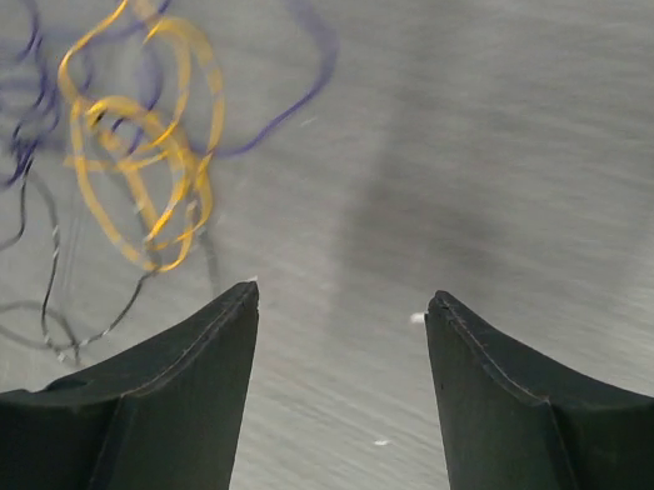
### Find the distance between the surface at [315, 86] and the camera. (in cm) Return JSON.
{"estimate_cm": 20.6}

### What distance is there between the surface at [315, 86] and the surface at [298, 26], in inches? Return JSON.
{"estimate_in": 1.0}

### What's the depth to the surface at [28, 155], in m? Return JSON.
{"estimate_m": 0.272}

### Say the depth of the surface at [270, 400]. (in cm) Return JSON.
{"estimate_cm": 23.8}

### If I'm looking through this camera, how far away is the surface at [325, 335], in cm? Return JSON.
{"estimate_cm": 22.2}

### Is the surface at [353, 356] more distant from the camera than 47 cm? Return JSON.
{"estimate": false}

